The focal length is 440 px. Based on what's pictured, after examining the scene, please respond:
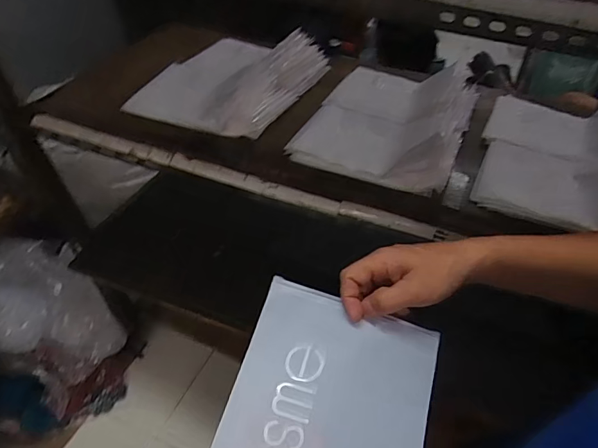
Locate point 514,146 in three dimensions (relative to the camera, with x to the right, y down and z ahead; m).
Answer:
(0.400, -0.145, 0.781)

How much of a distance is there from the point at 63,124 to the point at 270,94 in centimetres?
39.8

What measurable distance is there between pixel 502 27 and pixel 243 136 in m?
0.498

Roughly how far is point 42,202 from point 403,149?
2.812 ft

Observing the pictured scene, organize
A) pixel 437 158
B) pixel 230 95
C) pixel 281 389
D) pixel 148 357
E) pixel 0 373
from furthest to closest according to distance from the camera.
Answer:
pixel 148 357
pixel 0 373
pixel 230 95
pixel 437 158
pixel 281 389

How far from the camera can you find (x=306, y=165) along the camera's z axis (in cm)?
76.2

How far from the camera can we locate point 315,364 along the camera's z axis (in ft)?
1.253

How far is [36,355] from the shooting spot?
1.291 metres

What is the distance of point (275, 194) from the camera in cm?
73.6

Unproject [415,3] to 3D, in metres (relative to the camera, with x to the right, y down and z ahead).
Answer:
(0.118, -0.222, 0.431)

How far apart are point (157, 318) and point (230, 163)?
2.874 feet

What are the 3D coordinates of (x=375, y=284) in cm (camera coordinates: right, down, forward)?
(7.3, 5.8, 41.2)

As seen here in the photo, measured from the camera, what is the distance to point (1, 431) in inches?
48.77

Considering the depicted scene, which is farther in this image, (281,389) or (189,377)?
(189,377)

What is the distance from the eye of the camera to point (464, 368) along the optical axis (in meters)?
0.873

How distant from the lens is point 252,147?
31.44 inches

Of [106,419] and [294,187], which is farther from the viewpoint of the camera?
[106,419]

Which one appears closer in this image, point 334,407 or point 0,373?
point 334,407

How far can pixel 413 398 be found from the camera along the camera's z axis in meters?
0.383

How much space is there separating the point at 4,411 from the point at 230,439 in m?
1.223

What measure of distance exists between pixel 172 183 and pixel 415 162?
0.419 metres

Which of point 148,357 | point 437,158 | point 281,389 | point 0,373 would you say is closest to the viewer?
point 281,389

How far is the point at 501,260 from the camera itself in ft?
1.271
